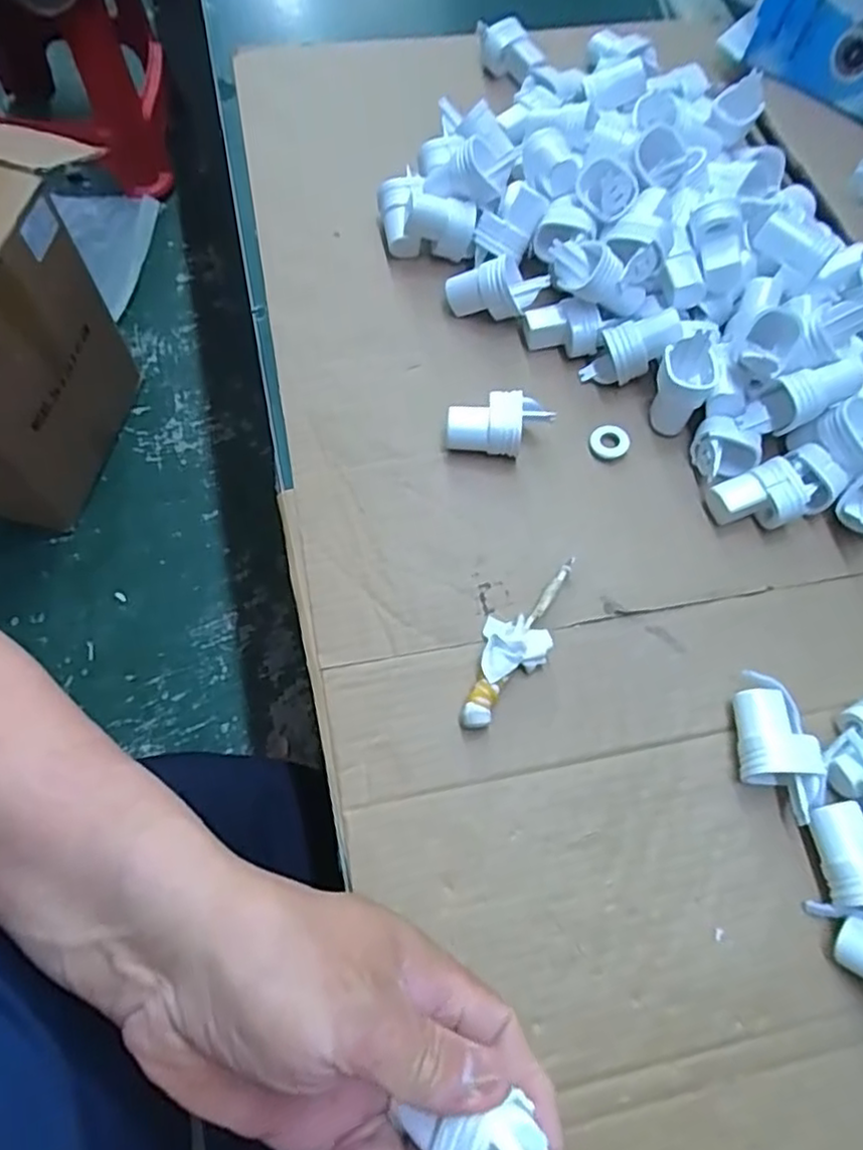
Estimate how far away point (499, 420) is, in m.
0.387
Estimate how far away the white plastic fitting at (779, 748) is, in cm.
33.7
